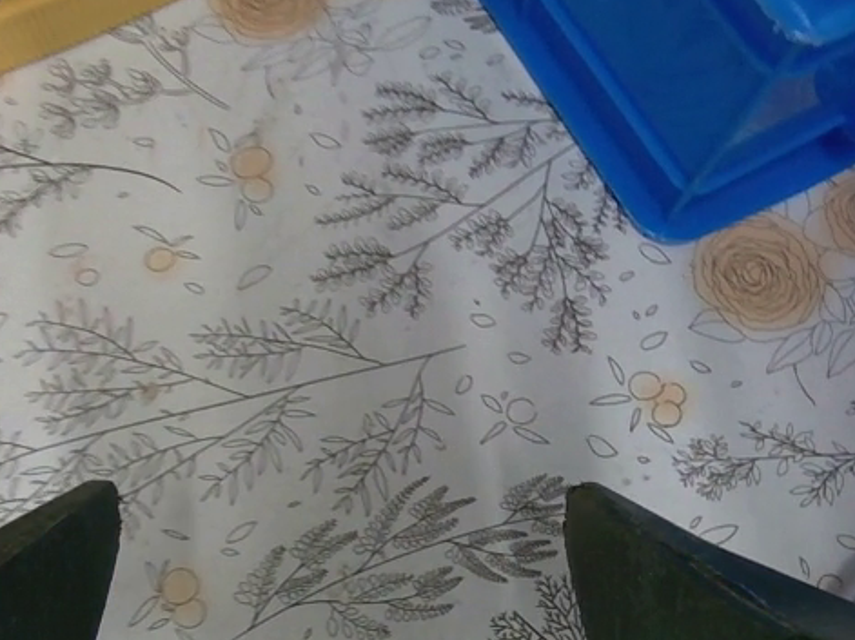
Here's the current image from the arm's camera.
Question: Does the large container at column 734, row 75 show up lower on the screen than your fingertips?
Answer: no

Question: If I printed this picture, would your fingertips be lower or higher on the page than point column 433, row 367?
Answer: lower

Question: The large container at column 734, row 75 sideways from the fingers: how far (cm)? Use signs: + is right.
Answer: +9.2

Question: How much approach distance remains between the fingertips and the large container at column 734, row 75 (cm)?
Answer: 9.5

